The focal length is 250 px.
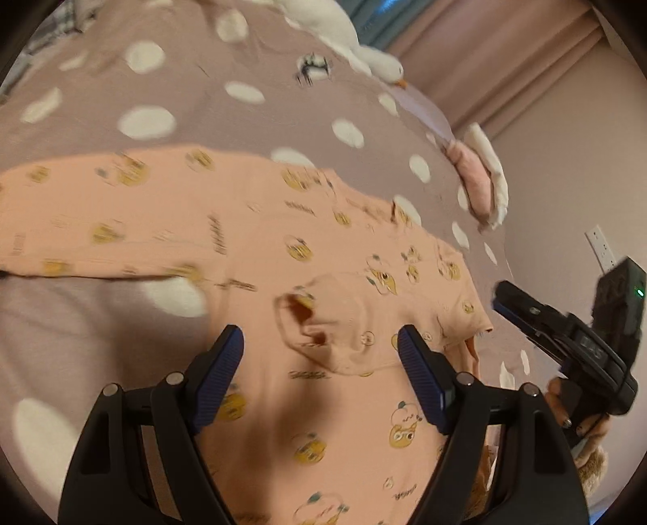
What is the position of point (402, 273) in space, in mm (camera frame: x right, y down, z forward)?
(94, 11, 289)

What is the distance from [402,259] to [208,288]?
0.230 m

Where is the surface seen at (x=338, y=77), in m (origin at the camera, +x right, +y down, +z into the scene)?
(0.029, -0.394, 0.415)

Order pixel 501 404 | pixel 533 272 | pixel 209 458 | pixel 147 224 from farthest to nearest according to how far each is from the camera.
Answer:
pixel 533 272, pixel 147 224, pixel 209 458, pixel 501 404

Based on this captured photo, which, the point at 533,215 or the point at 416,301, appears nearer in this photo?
the point at 416,301

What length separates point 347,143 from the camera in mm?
399

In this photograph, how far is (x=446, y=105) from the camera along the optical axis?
1081 mm

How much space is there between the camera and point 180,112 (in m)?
0.223

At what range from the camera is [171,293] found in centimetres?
14.2

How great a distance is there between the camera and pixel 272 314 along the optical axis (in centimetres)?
17.6

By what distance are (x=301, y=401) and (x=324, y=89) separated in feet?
1.671

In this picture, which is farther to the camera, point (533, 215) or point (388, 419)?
point (533, 215)

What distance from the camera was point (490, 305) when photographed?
432 mm

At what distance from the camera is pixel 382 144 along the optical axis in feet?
1.514

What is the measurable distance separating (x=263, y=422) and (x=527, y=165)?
1660 millimetres

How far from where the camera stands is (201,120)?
23.6 cm

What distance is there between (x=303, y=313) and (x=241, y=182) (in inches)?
5.32
